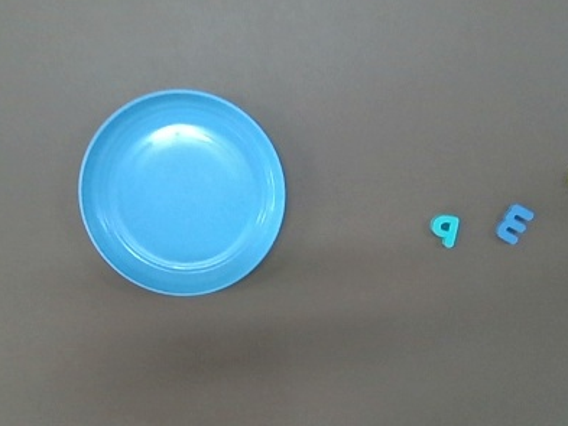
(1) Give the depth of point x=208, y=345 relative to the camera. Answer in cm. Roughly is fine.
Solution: Its depth is about 58 cm.
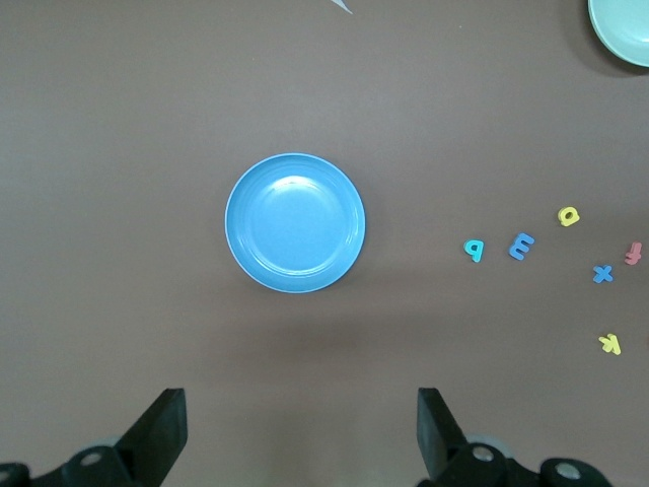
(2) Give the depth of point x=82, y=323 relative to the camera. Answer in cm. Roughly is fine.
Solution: Its depth is about 61 cm.
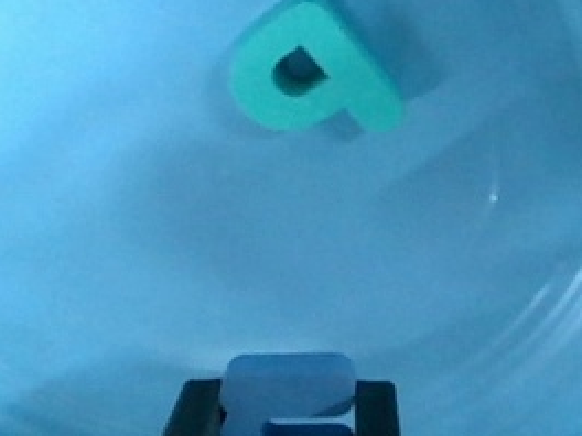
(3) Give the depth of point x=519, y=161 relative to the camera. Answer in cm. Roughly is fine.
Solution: Its depth is about 18 cm.
